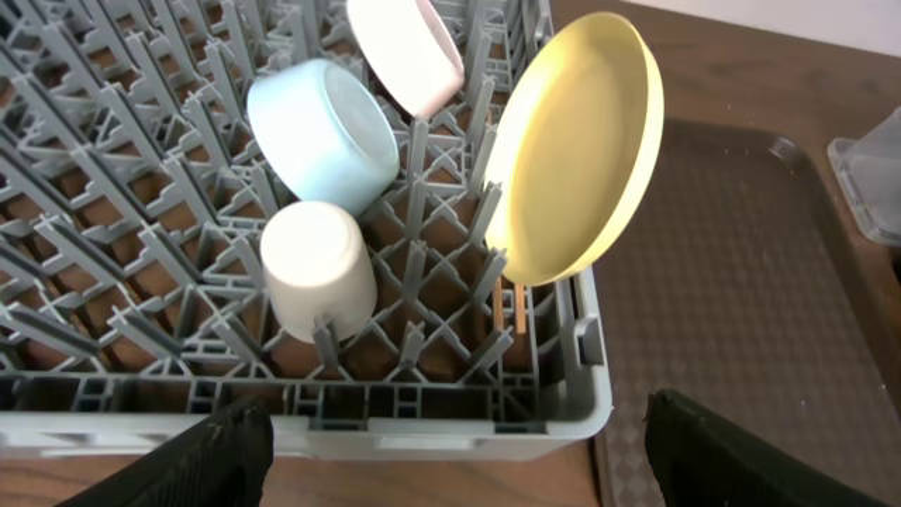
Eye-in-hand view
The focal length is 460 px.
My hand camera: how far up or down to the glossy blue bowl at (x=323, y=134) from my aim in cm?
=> up by 1.2 cm
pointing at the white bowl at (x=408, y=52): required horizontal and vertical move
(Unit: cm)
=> left by 3.5 cm and up by 5.7 cm
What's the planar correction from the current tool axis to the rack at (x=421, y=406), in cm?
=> left by 2.3 cm and down by 17.2 cm
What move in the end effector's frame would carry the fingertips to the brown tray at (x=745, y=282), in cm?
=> right by 27.6 cm, down by 14.1 cm and forward by 30.4 cm
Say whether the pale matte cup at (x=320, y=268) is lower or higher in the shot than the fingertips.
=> higher
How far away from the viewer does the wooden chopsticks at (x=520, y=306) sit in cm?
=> approx. 36.4 cm
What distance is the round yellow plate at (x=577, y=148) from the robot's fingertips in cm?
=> approx. 27.1 cm
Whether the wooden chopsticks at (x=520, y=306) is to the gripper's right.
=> yes
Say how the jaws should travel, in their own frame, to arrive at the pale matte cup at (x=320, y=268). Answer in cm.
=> left by 7.5 cm, down by 4.9 cm and forward by 15.9 cm
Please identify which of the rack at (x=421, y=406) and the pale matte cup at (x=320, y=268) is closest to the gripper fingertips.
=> the pale matte cup
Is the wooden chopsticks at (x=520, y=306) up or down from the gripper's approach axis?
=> down
